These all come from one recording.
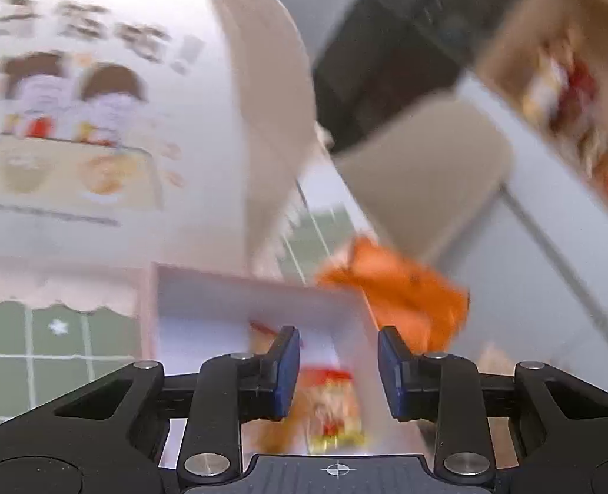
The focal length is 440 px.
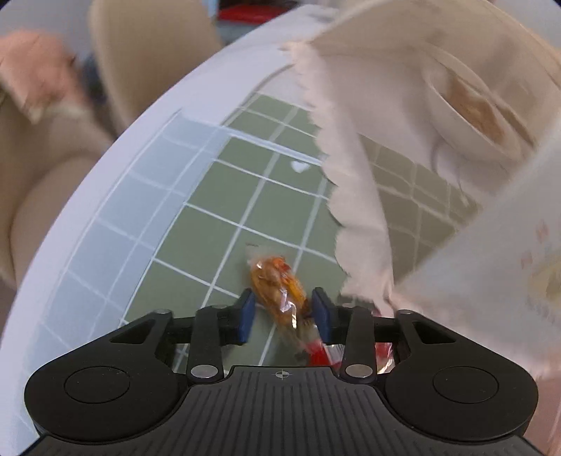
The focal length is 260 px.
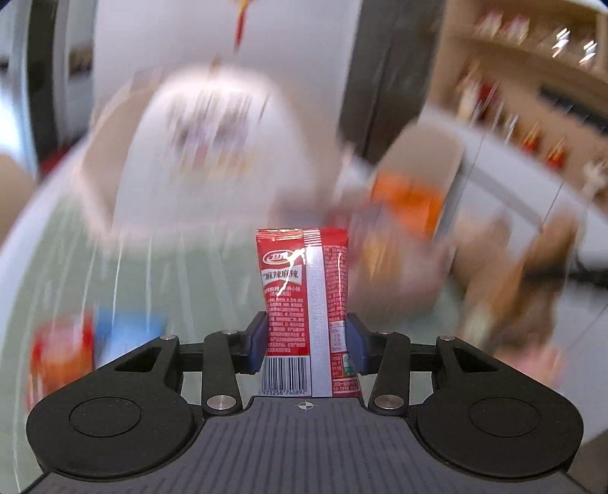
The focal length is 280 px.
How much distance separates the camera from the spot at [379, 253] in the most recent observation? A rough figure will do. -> 37cm
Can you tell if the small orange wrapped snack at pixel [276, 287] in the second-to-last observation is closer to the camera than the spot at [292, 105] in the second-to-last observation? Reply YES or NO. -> YES
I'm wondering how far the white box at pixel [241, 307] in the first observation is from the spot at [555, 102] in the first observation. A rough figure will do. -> 120cm
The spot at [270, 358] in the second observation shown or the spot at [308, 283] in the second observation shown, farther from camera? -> The spot at [308, 283] in the second observation shown
